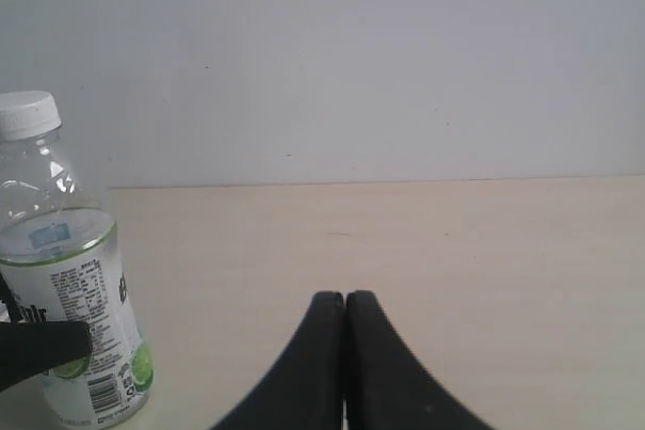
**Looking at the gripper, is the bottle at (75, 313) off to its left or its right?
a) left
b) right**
a)

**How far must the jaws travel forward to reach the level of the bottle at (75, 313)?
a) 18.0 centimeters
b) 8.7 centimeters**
a)

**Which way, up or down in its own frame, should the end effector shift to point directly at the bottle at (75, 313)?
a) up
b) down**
b)

